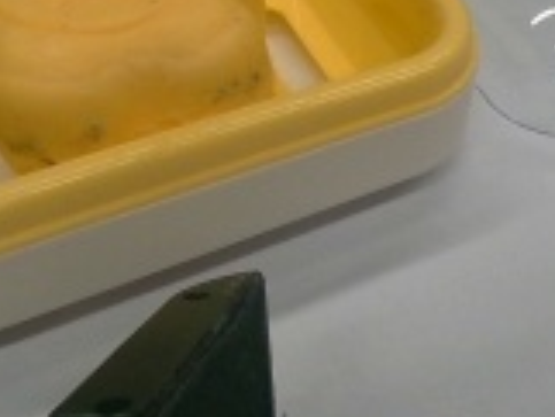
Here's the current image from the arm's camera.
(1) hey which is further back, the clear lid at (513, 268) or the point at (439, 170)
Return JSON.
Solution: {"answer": null}
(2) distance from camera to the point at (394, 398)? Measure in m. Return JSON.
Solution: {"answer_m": 0.140}
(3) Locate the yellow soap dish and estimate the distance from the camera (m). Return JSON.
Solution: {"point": [91, 156], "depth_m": 0.135}
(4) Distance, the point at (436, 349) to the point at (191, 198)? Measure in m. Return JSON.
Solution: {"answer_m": 0.055}
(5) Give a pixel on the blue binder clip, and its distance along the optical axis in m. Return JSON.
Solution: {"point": null, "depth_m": null}
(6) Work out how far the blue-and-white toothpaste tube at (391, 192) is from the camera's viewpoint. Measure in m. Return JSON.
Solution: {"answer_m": null}
